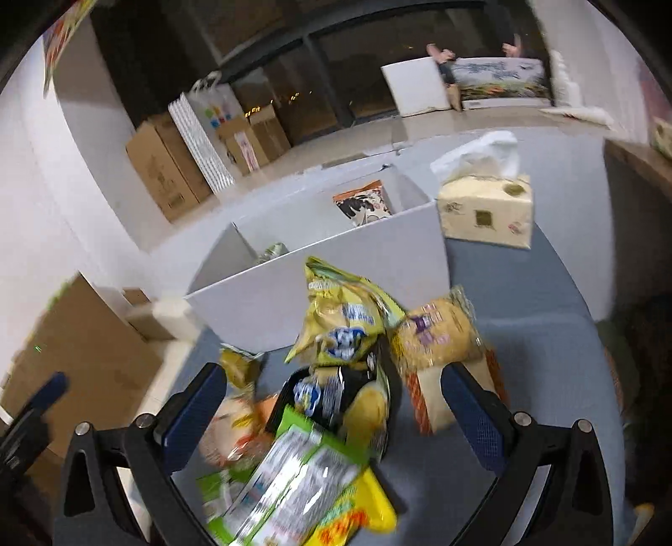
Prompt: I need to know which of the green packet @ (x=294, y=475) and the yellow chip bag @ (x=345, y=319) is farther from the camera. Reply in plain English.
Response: Seen from the camera, of the green packet @ (x=294, y=475) and the yellow chip bag @ (x=345, y=319) the further one is the yellow chip bag.

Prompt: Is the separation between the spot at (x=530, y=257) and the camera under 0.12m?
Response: no

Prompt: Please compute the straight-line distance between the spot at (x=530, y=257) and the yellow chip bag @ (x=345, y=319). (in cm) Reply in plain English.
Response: The distance separating the spot at (x=530, y=257) and the yellow chip bag @ (x=345, y=319) is roughly 25.9cm.

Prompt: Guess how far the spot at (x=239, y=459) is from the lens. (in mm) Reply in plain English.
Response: The distance between the lens and the spot at (x=239, y=459) is 189mm.

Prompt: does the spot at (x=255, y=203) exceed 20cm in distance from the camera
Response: yes

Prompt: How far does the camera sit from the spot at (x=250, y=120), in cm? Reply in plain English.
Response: The spot at (x=250, y=120) appears at a camera distance of 86.2cm.

